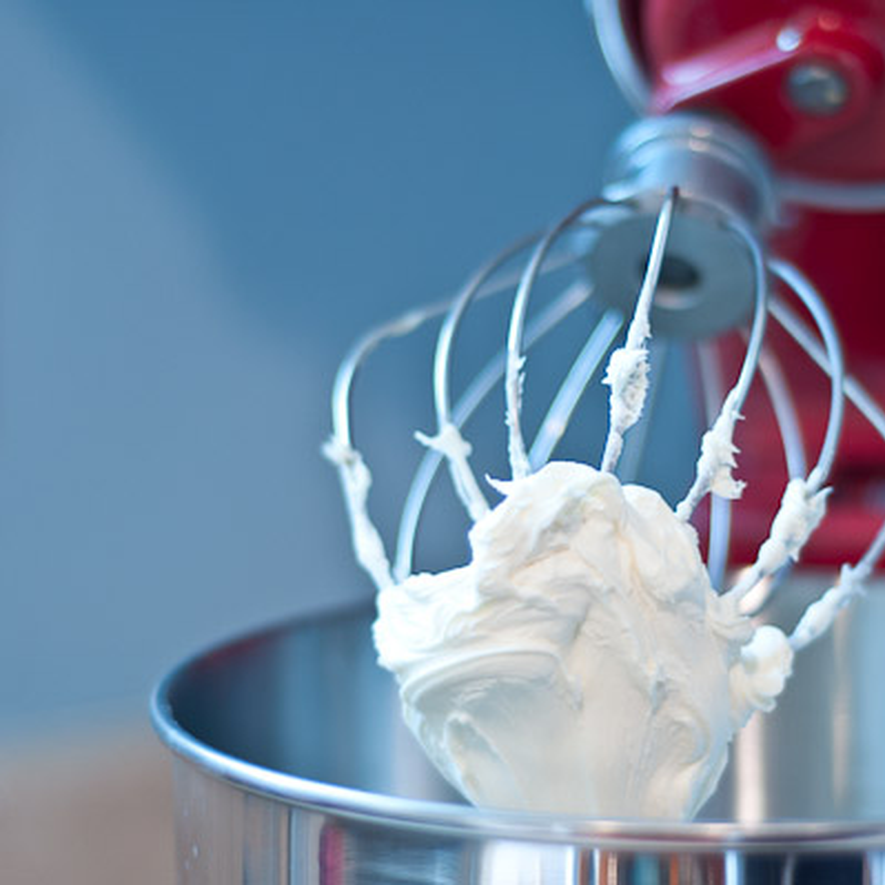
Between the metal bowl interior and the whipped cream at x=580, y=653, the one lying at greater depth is the metal bowl interior.
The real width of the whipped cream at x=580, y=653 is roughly 6.6 centimetres.
